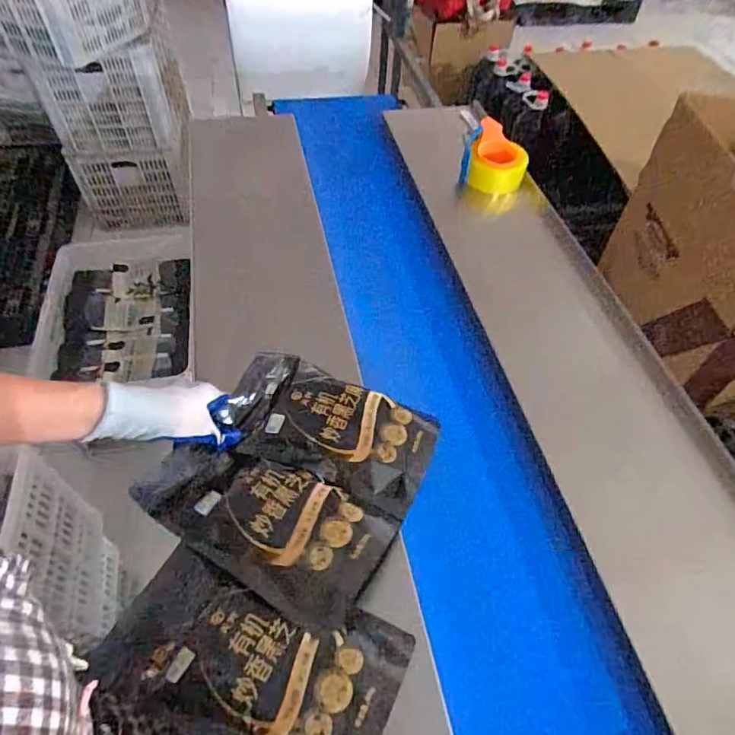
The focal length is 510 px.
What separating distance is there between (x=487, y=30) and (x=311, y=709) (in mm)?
2501

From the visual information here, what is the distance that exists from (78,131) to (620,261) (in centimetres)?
176.7

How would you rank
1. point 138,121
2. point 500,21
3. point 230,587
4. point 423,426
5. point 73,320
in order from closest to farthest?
point 230,587
point 423,426
point 73,320
point 138,121
point 500,21

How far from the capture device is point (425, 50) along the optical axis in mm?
1802

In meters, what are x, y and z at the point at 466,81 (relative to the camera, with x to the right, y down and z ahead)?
(0.425, -1.233, 2.184)

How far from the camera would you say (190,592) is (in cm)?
48.6

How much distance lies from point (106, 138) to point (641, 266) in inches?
68.88

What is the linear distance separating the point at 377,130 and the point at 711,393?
1.098m

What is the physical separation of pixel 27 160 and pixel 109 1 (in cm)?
91.9

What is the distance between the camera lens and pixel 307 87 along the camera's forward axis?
1.741 m

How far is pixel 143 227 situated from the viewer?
1.968 metres

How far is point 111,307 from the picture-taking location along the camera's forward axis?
1480 mm

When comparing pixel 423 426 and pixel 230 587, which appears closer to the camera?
pixel 230 587

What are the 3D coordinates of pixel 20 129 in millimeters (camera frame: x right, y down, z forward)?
(-1350, -926, 1971)

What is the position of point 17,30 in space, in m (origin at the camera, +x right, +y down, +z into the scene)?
(-0.910, -0.878, 1.318)

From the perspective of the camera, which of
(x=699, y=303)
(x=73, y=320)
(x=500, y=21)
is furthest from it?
(x=500, y=21)

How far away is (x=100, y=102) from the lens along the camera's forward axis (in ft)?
5.185

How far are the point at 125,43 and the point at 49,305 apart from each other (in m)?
0.804

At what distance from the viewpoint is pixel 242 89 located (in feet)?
5.800

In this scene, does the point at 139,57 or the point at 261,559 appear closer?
the point at 261,559

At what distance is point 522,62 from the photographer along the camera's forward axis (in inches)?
75.86

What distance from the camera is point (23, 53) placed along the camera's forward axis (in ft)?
4.519

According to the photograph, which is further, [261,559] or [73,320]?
[73,320]
